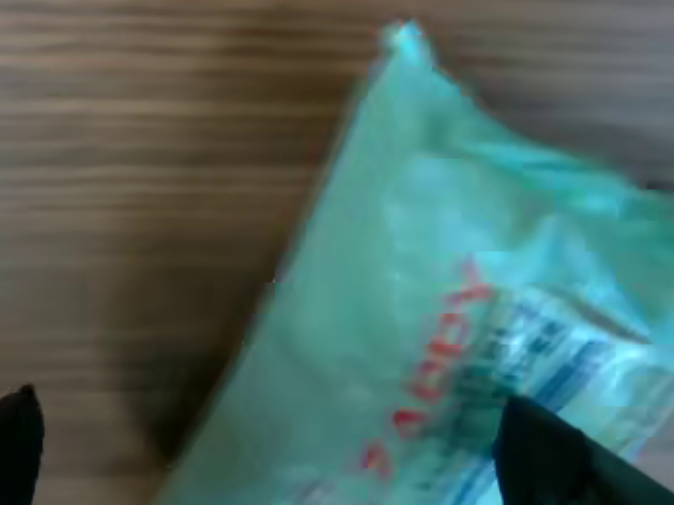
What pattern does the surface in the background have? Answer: It has brown streaks running across it, like wood grain.
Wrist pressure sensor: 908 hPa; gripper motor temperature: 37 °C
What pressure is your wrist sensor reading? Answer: 908 hPa
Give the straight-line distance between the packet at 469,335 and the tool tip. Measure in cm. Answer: 3.3 cm.
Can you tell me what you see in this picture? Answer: I see a blurry close-up of a pale green plastic packet with red lettering, lying on a brown streaked surface, with dark gripper tips at the edges.
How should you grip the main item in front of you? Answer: Gently, without squeezing or tearing it.
